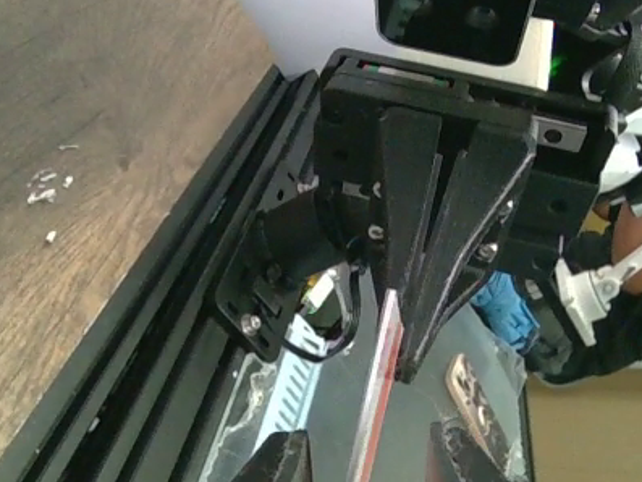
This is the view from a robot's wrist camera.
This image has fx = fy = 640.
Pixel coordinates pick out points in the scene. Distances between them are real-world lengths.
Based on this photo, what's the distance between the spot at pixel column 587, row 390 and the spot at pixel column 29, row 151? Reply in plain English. The Euclidean distance from the spot at pixel column 587, row 390 to the spot at pixel column 29, row 151 measures 3.604 m.
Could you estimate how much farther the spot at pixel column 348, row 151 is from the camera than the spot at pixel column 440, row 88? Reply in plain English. The extra depth of the spot at pixel column 348, row 151 over the spot at pixel column 440, row 88 is 0.031 m.
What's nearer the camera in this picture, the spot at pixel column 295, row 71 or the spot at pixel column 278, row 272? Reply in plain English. Looking at the spot at pixel column 295, row 71 and the spot at pixel column 278, row 272, what sits nearer the lens is the spot at pixel column 278, row 272.
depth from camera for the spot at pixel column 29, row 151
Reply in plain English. The spot at pixel column 29, row 151 is at a depth of 0.367 m.
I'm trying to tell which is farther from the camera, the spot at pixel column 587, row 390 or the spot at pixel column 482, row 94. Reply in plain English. In terms of distance to the camera, between the spot at pixel column 587, row 390 and the spot at pixel column 482, row 94 the larger belongs to the spot at pixel column 587, row 390.
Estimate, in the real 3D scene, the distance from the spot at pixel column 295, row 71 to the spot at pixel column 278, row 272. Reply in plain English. The real-world distance between the spot at pixel column 295, row 71 and the spot at pixel column 278, row 272 is approximately 0.340 m.
